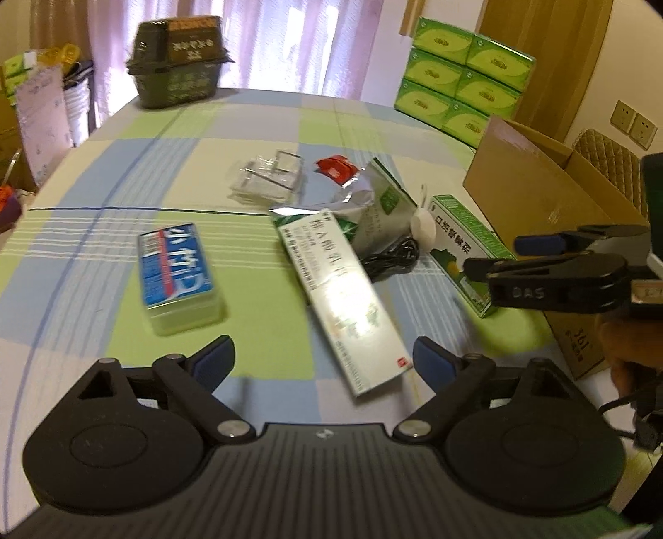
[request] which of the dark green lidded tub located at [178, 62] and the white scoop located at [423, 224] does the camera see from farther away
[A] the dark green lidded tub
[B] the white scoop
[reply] [A]
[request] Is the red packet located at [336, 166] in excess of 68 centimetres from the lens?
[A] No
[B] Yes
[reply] [A]
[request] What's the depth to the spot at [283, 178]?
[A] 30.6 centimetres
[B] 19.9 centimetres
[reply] [A]
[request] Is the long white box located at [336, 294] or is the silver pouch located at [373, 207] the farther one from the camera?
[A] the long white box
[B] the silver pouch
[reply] [B]
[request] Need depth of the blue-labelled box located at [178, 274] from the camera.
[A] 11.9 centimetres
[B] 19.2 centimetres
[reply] [B]
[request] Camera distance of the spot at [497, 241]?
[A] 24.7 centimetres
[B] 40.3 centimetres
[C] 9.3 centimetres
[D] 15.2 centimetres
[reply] [A]
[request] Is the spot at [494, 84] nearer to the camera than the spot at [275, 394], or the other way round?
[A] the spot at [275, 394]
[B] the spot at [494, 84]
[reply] [A]
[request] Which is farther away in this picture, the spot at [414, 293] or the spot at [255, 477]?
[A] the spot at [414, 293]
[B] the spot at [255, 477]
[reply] [A]
